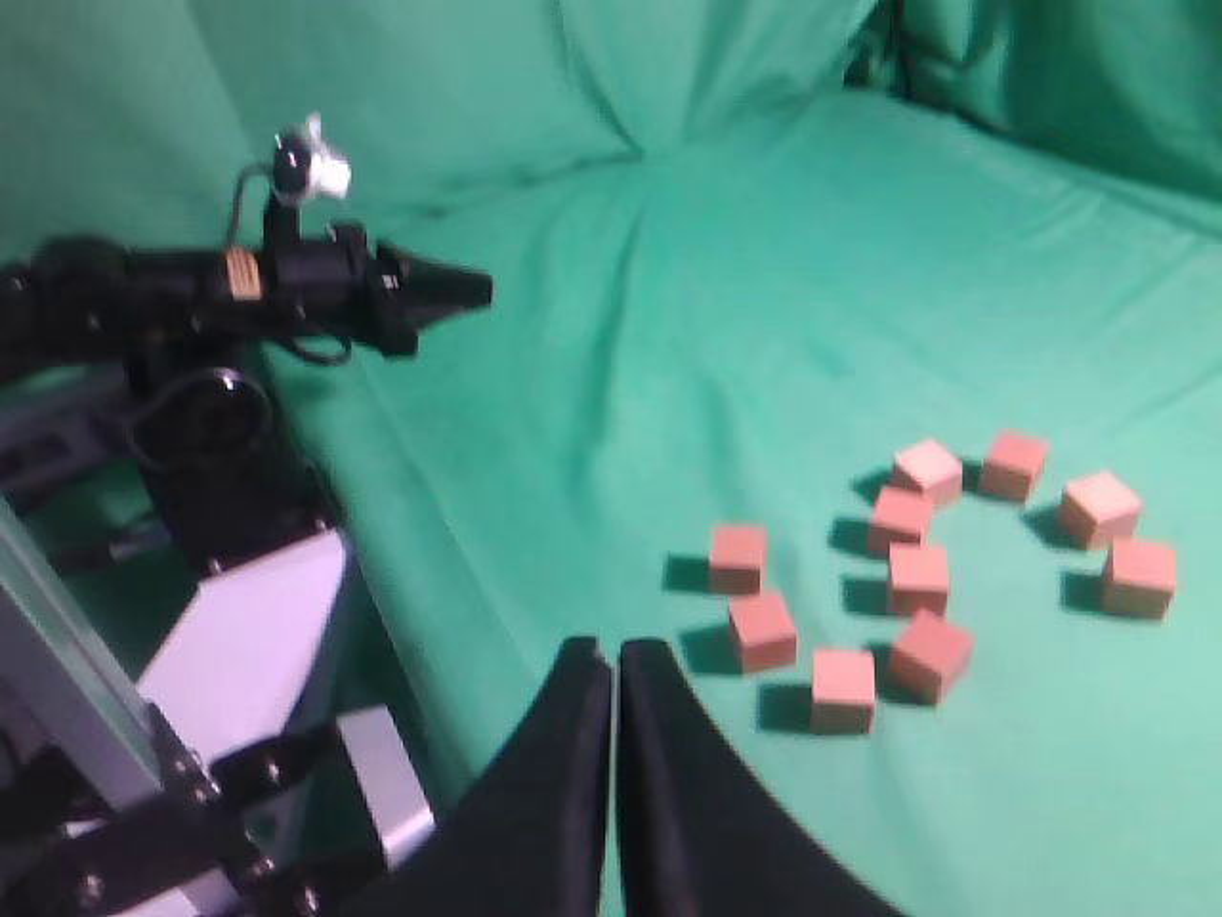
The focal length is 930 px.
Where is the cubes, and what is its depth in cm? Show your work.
Location: (919, 575)
Opposite edges: (888, 579), (948, 579)
Size in the image = 948 - 888 = 60 px
Physical size ≈ 3.0 cm
Distance from the camera = focal length × physical size / size in the image = 930 × 3.0 / 60 = 46.5 cm
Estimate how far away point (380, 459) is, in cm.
68.4
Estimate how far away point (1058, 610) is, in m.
0.51
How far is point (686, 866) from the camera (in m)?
0.07
